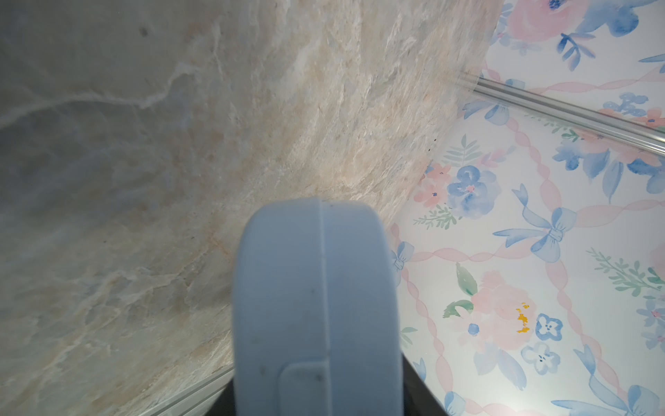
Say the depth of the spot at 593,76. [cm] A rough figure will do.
The depth is 55cm.
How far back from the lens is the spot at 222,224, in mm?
It's about 154mm away.
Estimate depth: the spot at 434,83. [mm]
Maybe 368mm.
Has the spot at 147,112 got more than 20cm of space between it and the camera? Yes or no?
No.
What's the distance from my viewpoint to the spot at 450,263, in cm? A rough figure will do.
71cm from the camera.
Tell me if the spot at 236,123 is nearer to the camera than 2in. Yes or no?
No.
